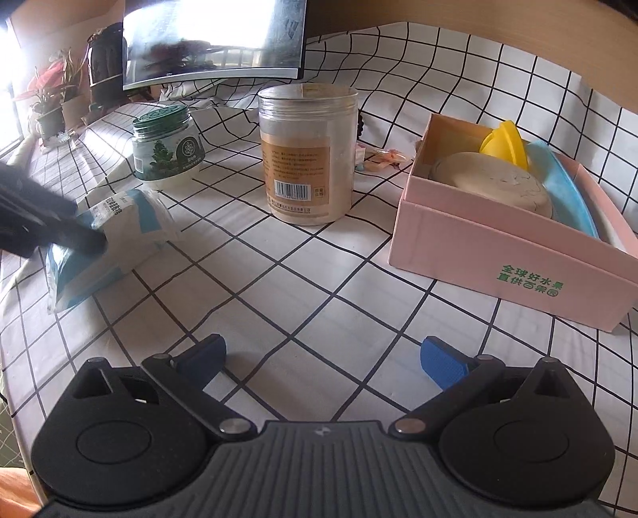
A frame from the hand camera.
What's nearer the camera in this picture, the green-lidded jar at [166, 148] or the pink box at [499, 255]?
pink box

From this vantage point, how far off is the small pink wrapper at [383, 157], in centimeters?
30.8

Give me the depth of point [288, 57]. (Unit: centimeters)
30.9

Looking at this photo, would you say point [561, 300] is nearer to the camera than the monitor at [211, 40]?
yes

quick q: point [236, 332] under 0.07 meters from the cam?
no

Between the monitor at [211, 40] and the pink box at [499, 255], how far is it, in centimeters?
53.2

